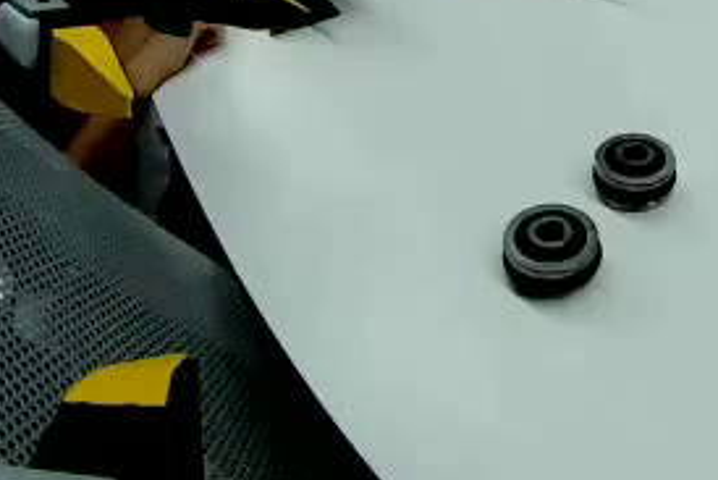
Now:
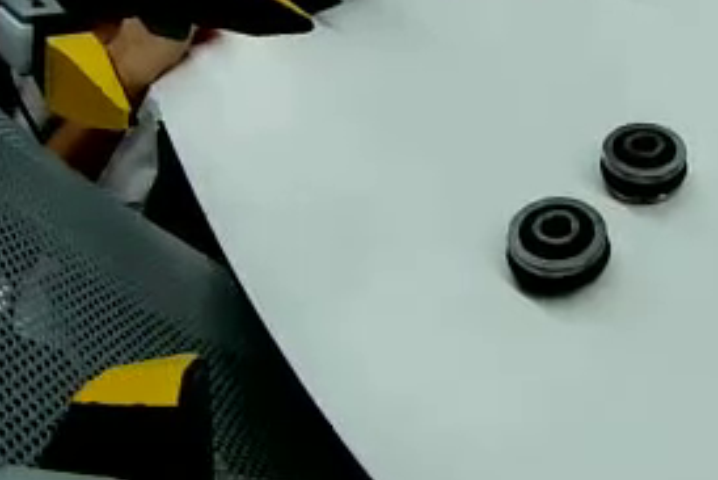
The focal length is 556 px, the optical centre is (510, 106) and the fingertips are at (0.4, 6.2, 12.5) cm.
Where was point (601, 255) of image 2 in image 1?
[594, 259]
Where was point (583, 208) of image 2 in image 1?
[575, 214]
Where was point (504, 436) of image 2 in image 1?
[501, 432]
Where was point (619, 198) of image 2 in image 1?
[611, 204]
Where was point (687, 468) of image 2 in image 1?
[680, 462]
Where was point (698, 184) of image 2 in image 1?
[688, 191]
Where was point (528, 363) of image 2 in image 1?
[522, 364]
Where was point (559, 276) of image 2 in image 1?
[553, 279]
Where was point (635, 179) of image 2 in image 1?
[626, 187]
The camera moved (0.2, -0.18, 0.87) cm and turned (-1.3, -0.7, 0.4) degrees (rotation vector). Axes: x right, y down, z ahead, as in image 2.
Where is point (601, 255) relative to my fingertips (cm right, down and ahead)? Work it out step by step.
Same point in image 1: (594, 259)
Lens distortion: small
With the camera's turn undone = (594, 259) rotated by (1.3, 0.7, -0.4) degrees = (601, 245)
Disparity in y = 245 − 255 = -10 px
Pixels from centre = 245 − 106 = 139 px
Depth = (focal length × move down − pixels from centre × move ahead) ÷ disparity = (556 × (-0.18) − 139 × 0.87) ÷ (-10) = (-100.08 − 120.93) ÷ (-10) = -221.01 ÷ (-10) = 22.1 cm
Right of the camera ≈ 3.8 cm
Down from the camera ≈ 6.2 cm
Offset = (right, down, depth) − fingertips = (3.8, 6.2, 22.1) − (0.4, 6.2, 12.5) = (3.4, 0.0, 9.6) cm
Is that point where the fingertips would close? no
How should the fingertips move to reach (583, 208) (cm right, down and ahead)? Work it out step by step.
Same point in image 1: (575, 214)
Lens distortion: small
With the camera's turn undone = (575, 214) rotated by (1.3, 0.7, -0.4) degrees = (582, 201)
Disparity in y = 201 − 208 = -7 px, too small to triangulate
Depth ≈ 23.1 cm
Right of the camera = (x − centre x) × depth ÷ focal length = (583 − 510) × 23.1 ÷ 556 = 3.0 cm
Down from the camera = (y − centre y) × depth ÷ focal length = (208 − 106) × 23.1 ÷ 556 = 4.2 cm
Offset = (right, down, depth) − fingertips = (3.0, 4.2, 23.1) − (0.4, 6.2, 12.5) = (2.6, -2.0, 10.6) cm
Is that point where the fingertips would close? no
